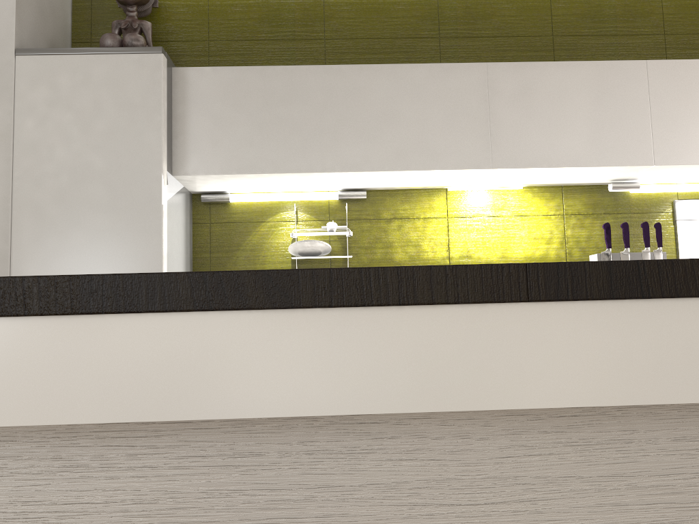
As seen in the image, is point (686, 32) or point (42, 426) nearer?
point (42, 426)

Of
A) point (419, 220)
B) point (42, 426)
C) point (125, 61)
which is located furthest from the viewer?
point (419, 220)

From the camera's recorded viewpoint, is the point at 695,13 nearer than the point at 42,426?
No

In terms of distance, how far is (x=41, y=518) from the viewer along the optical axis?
97cm

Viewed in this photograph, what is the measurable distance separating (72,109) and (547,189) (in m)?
1.97

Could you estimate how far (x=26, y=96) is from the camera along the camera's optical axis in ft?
7.21

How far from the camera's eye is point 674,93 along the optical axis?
7.91 feet

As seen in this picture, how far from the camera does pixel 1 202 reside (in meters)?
2.15

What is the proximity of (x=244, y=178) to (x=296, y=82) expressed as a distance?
1.40 feet

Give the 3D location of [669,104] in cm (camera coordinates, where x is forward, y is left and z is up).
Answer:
(241, -127, 63)

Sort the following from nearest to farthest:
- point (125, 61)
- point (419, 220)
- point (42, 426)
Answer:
point (42, 426), point (125, 61), point (419, 220)

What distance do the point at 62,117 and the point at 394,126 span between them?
1.23 m

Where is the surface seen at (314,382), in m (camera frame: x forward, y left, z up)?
(0.80, 0.05, -0.16)

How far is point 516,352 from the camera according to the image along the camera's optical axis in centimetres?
81

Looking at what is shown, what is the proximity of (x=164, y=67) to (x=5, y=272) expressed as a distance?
933mm

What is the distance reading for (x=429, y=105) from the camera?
2377 mm

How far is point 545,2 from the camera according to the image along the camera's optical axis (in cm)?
278

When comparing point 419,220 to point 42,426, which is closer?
point 42,426

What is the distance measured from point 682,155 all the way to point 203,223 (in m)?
1.98

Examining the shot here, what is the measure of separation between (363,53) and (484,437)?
2133mm

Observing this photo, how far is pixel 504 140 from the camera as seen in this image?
2370 millimetres

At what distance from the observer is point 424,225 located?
267 cm

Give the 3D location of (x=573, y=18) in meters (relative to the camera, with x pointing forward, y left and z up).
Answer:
(2.78, -1.03, 1.12)
